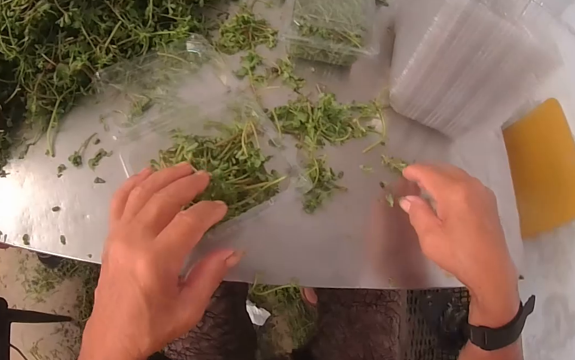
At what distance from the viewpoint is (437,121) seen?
1.139 feet

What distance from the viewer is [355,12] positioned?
1.168ft

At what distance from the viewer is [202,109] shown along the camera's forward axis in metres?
0.331

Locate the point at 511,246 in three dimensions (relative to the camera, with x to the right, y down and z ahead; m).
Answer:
(0.265, 0.077, 0.327)

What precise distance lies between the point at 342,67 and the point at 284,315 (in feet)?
2.556

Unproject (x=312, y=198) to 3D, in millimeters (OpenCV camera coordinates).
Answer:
(23, 17, 309)

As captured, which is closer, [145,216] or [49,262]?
[145,216]

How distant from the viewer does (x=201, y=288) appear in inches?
8.20

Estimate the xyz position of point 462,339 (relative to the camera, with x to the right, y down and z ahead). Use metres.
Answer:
(0.161, 0.146, 0.254)

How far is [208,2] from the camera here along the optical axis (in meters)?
0.394

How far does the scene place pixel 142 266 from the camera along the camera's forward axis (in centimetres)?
17.5

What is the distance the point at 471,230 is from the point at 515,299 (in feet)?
0.260

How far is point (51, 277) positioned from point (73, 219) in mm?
844

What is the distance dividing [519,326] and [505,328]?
0.069 ft

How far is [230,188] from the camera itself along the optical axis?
0.866 ft

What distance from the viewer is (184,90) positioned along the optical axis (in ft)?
1.100

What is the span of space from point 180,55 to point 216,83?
0.190 ft

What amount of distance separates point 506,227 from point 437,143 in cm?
13.6

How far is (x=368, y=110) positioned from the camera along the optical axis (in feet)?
1.188
